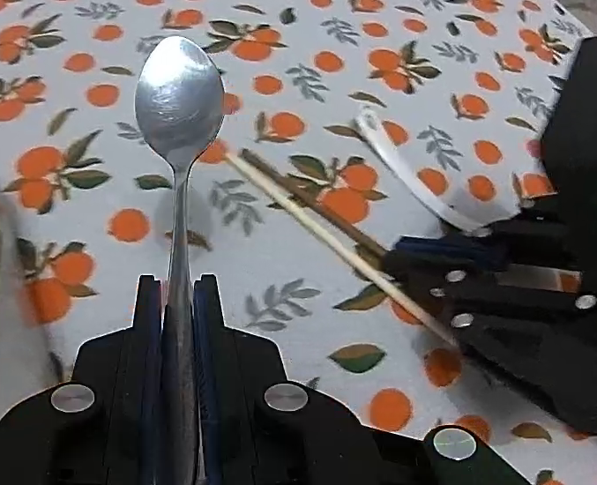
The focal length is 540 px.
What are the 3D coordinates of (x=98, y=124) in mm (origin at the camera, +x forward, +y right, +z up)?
(304, -120, 70)

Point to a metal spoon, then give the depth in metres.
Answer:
(179, 108), 0.184 metres

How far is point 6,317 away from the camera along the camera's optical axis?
22.9cm

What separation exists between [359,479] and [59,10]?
0.408m

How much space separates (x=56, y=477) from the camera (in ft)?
0.213

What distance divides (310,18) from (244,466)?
37.6cm

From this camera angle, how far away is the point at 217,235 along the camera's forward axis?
0.276m

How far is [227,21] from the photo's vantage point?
1.239 feet

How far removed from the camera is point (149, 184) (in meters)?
0.287

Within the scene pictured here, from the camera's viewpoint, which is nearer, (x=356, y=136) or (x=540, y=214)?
(x=540, y=214)

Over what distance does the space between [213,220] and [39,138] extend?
0.120m

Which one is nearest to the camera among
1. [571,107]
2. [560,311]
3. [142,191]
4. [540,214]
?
[571,107]

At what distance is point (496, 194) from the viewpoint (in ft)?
1.057

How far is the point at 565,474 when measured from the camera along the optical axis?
0.232 metres

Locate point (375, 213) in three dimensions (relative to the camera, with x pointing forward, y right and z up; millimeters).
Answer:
(300, 43, 15)

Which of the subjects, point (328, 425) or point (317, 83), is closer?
point (328, 425)

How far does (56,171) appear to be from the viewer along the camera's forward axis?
281 mm

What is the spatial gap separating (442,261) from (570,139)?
121 millimetres
